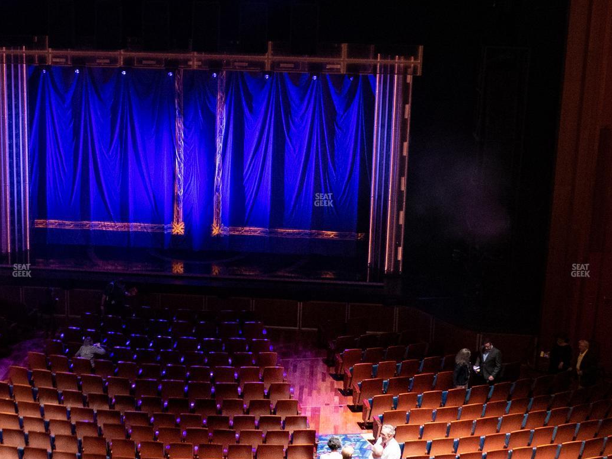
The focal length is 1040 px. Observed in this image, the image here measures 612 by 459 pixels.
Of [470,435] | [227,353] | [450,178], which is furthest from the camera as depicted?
[450,178]

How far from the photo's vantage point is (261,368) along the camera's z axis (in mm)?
14111

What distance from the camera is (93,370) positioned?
13.9m

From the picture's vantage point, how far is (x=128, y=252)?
19283 millimetres

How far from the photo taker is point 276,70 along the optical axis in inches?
711

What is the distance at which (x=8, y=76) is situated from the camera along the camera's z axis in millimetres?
18332

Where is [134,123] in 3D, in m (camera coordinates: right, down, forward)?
(-3.18, -1.98, 19.14)

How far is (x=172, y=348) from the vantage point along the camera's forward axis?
15.5m

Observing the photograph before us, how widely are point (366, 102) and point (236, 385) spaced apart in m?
7.13

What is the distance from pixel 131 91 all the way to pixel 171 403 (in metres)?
8.04

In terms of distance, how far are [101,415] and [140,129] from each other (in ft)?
26.8

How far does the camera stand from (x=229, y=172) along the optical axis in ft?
63.3

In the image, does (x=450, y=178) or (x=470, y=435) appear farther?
(x=450, y=178)

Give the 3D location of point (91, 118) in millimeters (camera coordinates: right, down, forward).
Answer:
(-3988, -2066, 19144)

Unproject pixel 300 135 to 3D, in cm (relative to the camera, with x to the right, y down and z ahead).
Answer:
(-11, -171, 1916)

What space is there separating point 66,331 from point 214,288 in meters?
2.89

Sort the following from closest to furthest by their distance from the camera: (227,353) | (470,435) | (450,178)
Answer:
(470,435) < (227,353) < (450,178)

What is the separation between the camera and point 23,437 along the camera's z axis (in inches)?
443

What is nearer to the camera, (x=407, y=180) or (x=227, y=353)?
(x=227, y=353)

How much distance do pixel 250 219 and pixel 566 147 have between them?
595 cm

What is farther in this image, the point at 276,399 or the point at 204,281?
the point at 204,281

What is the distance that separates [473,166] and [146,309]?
227 inches

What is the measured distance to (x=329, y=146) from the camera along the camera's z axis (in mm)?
19151
